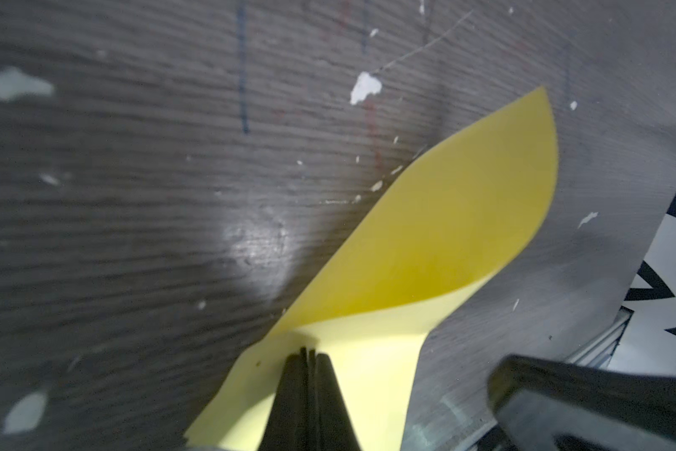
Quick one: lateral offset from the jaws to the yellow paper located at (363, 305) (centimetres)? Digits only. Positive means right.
+2.1
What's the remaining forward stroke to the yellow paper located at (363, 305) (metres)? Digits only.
0.006
